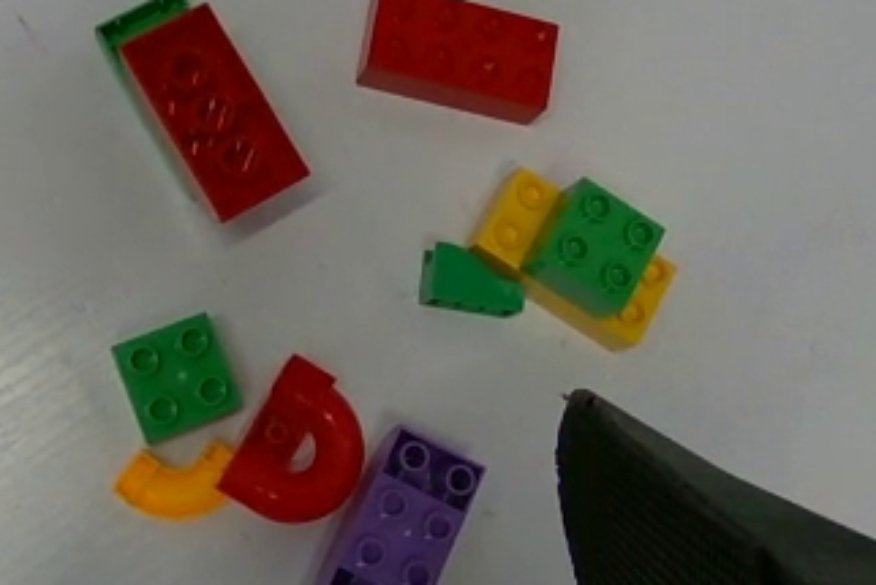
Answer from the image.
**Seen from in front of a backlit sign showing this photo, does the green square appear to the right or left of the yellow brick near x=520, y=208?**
Left.

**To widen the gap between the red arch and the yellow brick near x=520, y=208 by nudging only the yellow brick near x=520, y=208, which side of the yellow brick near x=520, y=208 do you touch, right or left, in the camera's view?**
Left.

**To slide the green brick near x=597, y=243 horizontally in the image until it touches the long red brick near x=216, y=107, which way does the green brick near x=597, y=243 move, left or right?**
Left.

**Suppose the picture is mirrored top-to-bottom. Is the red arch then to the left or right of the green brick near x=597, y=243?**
Left.

